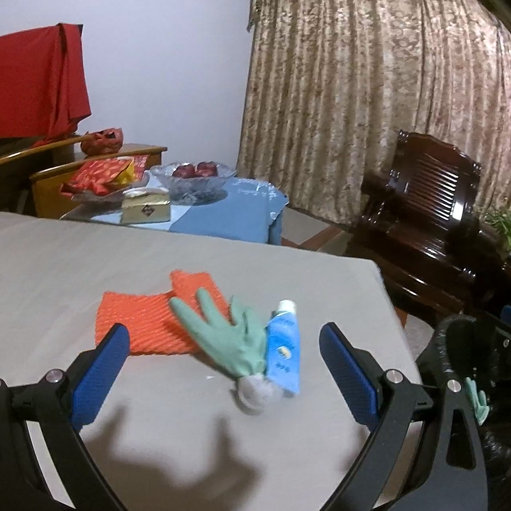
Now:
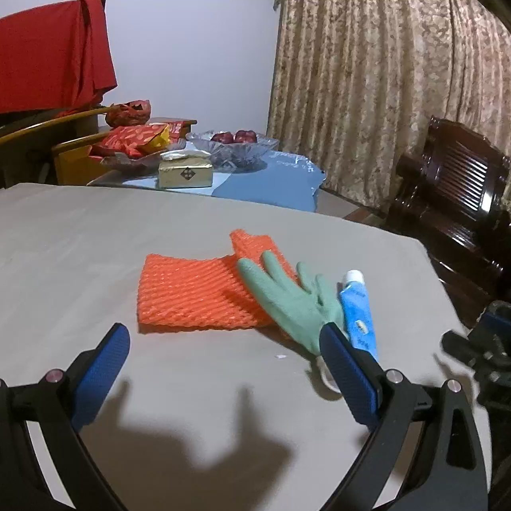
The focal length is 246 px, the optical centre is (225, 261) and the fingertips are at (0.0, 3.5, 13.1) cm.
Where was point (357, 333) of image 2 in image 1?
[276, 359]
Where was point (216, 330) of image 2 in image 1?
[158, 355]
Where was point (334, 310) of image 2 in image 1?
[258, 338]
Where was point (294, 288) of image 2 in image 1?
[220, 321]
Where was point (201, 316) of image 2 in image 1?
[144, 344]
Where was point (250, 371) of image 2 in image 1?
[184, 390]
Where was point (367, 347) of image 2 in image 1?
[288, 370]
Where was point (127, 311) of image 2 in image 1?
[89, 339]
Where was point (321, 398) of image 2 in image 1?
[245, 414]
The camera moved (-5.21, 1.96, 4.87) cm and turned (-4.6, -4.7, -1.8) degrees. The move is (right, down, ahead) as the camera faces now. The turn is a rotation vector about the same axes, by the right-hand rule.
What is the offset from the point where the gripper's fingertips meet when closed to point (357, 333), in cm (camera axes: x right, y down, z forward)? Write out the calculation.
Match in image 1: (276, 359)
Lens distortion: too large to triangulate
Estimated depth ≈ 20.7 cm
Right of the camera ≈ 12.8 cm
Down from the camera ≈ 7.0 cm
From the fingertips = (right, down, depth) - fingertips = (12.8, 7.0, 20.7) - (0.0, 3.5, 13.1) = (12.8, 3.5, 7.6) cm
Between the fingers? no
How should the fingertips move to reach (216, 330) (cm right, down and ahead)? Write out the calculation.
Match in image 1: (158, 355)
Lens distortion: too large to triangulate
Estimated depth ≈ 23.6 cm
Right of the camera ≈ -0.9 cm
Down from the camera ≈ 6.8 cm
From the fingertips = (right, down, depth) - fingertips = (-0.9, 6.8, 23.6) - (0.0, 3.5, 13.1) = (-0.9, 3.3, 10.5) cm
Between the fingers? no
